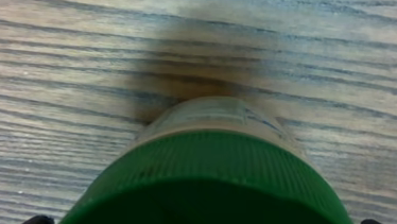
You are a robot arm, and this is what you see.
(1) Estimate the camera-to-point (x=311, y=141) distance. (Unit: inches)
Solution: 5.3 in.
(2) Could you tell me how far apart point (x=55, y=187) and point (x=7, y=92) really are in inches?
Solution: 1.7 in.
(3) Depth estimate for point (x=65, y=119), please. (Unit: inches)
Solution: 5.5 in.
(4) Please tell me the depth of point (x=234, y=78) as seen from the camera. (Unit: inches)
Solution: 5.2 in.
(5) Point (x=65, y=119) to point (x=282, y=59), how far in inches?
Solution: 3.5 in.
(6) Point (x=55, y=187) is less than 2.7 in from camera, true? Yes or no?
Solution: No.
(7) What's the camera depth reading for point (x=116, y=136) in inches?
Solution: 5.5 in.
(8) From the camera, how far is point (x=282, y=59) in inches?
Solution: 5.1 in.
